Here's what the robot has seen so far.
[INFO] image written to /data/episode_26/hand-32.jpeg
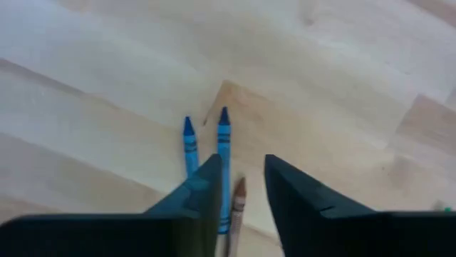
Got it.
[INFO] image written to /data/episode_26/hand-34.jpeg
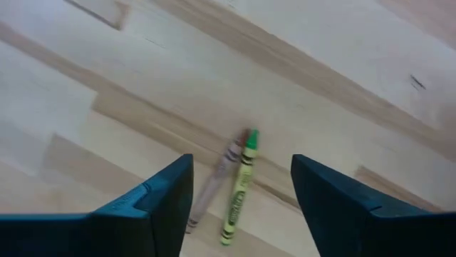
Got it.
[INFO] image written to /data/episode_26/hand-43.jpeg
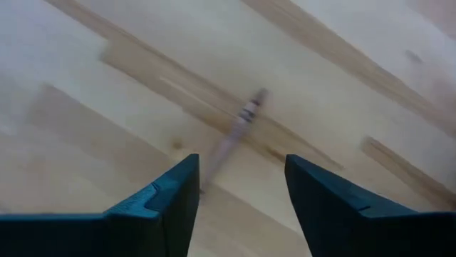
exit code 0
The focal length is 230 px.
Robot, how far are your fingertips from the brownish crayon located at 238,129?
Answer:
About 5.5 centimeters.
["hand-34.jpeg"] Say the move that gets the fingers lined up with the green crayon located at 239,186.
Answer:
0.1 centimeters to the left, 4.4 centimeters down.
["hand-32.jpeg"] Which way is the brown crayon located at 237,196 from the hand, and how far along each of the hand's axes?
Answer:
0.3 centimeters to the left, 4.8 centimeters down, 4.2 centimeters forward.
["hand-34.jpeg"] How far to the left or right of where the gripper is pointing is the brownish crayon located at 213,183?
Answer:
2.0 centimeters to the left.
